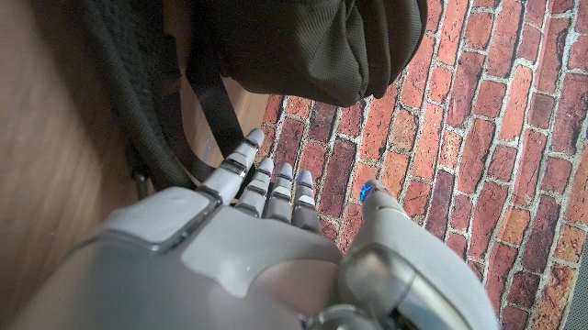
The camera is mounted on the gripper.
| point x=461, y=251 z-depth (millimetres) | 528 |
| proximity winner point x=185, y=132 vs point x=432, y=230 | point x=185, y=132 |
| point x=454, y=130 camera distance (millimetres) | 528 |
